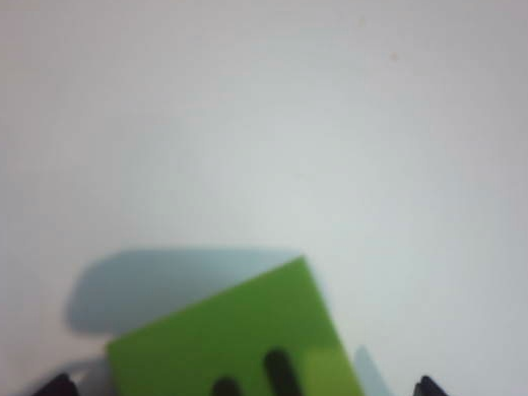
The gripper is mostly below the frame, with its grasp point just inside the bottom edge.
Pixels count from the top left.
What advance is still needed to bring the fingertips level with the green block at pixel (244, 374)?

The approach depth from the fingertips to the green block at pixel (244, 374) is about 8 mm.

